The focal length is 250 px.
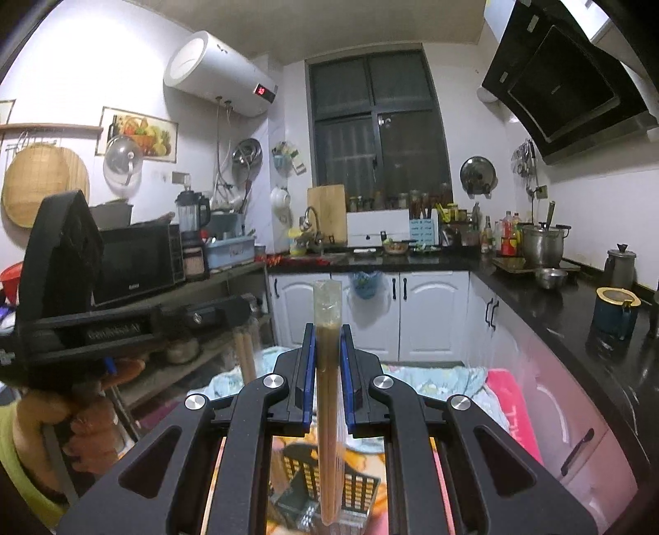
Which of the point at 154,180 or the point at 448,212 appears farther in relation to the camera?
the point at 448,212

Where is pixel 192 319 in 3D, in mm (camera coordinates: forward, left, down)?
(121, 73, 27)

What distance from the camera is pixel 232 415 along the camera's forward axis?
0.204 ft

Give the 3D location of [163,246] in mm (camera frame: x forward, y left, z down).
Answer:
(873, 669, -96)

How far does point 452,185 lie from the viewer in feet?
5.508

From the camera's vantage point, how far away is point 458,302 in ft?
4.266

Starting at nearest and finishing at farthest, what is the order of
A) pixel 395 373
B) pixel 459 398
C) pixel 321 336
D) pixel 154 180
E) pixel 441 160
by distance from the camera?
pixel 459 398
pixel 321 336
pixel 395 373
pixel 154 180
pixel 441 160

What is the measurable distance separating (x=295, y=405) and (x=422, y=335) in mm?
1506

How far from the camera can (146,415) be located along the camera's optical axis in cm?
70.3

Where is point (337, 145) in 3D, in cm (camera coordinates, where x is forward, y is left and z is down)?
(208.5, -9.4, -111.9)

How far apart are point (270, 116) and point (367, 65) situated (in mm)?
1072

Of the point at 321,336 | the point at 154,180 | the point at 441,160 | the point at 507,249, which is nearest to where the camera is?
the point at 321,336

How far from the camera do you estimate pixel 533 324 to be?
0.488m

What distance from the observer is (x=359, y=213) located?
1.962m

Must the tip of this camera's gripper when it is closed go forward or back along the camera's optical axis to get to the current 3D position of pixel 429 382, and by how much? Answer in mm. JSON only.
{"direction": "forward", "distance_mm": 434}

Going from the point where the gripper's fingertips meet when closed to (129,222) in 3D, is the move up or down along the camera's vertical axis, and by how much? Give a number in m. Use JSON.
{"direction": "up", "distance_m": 0.220}

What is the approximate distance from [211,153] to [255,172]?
0.391 meters

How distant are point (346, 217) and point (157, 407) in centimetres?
178.6

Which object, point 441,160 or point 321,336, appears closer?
point 321,336

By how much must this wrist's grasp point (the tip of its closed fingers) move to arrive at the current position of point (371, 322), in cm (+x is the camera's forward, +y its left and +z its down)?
(137.4, -26.5, 28.1)

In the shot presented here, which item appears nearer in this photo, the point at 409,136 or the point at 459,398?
the point at 459,398

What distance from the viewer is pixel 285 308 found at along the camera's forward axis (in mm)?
1662

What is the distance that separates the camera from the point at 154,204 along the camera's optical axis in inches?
45.67

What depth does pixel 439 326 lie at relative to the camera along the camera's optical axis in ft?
4.489

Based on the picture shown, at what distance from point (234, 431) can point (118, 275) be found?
3.163ft

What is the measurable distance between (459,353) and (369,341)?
0.584m

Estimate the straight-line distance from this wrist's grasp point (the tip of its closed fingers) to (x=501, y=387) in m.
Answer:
0.615
